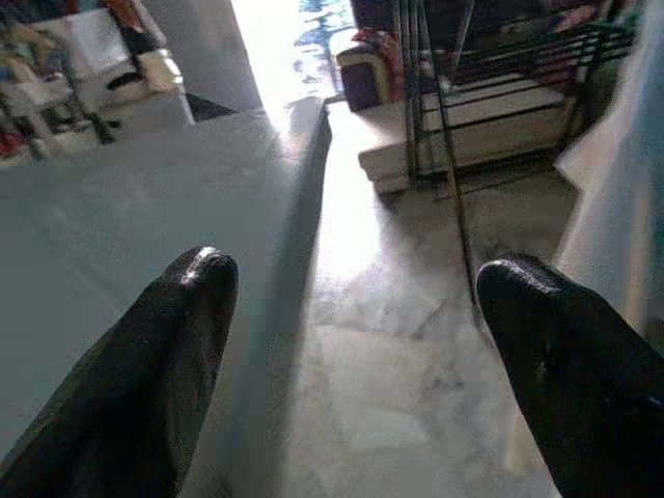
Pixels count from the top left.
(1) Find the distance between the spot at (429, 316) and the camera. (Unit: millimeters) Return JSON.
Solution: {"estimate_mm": 1103}
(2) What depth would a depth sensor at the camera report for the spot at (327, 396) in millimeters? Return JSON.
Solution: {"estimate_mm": 961}
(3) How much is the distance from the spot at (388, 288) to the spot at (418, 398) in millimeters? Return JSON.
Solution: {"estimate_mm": 383}
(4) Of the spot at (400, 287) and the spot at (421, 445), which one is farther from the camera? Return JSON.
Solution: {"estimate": "spot at (400, 287)"}
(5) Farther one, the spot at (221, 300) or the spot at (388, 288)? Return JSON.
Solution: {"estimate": "spot at (388, 288)"}
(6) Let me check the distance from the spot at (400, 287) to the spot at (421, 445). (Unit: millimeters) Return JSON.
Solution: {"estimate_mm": 479}
